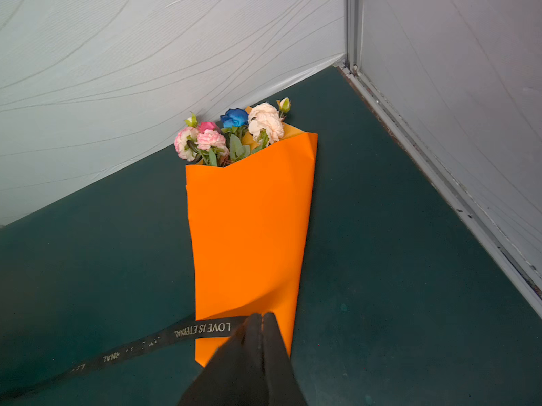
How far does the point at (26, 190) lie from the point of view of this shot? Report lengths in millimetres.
Looks like 632 mm.
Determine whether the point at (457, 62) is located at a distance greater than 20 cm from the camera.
yes
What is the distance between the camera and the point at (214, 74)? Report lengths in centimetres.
It's 54.6 cm away.
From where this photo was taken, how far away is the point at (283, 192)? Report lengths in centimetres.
Around 43.1 cm.
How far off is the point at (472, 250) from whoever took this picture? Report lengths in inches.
13.6 in from the camera.
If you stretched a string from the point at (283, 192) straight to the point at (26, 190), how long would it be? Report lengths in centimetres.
77.0 cm
